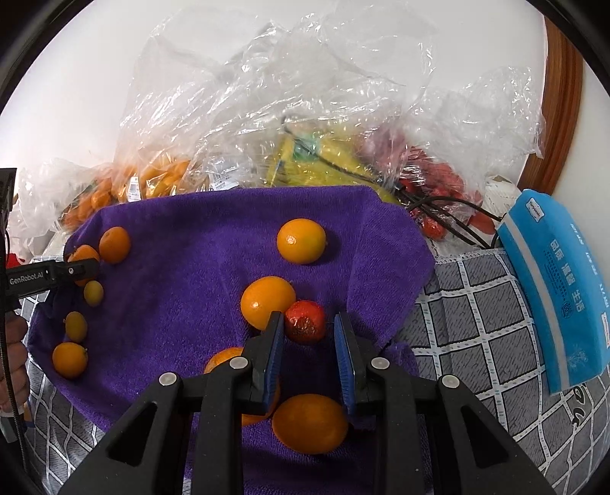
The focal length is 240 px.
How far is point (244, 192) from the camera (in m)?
0.19
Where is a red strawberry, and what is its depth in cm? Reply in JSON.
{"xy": [305, 321], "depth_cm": 11.4}
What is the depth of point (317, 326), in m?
0.12
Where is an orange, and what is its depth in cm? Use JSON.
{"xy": [267, 302], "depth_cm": 12.9}
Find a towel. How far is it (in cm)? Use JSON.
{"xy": [183, 244], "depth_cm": 19.8}
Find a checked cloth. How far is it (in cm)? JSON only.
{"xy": [476, 316], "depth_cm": 13.2}
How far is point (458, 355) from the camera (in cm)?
12.1
